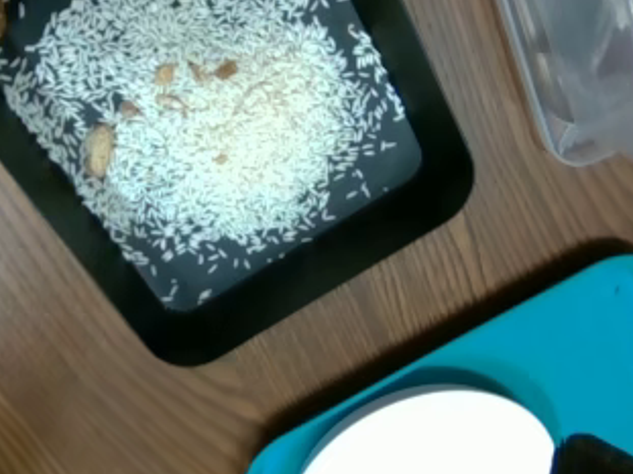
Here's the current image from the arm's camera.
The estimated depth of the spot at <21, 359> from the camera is 35.1cm.
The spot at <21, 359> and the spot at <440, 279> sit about 24.6cm from each other.
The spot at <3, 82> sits 29.1cm from the camera.
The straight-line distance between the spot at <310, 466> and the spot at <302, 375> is 5.7cm.
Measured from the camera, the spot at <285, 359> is 39.8cm away.
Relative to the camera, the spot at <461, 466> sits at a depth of 46.3cm.
